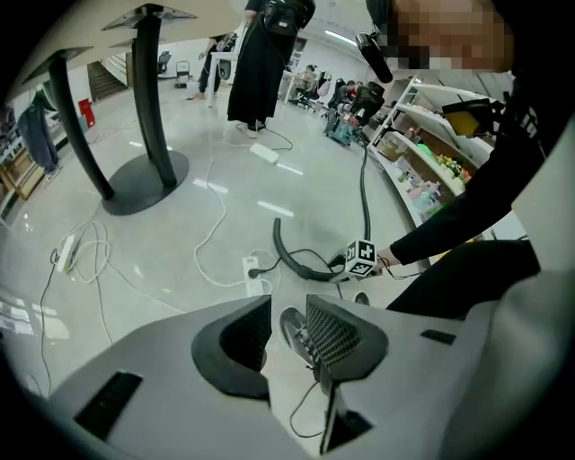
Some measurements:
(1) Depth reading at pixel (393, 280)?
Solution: The camera is 67.3 centimeters from pixel (393, 280).
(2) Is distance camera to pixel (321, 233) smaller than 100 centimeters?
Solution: yes
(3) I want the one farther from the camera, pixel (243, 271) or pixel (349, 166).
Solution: Pixel (349, 166) is deeper.
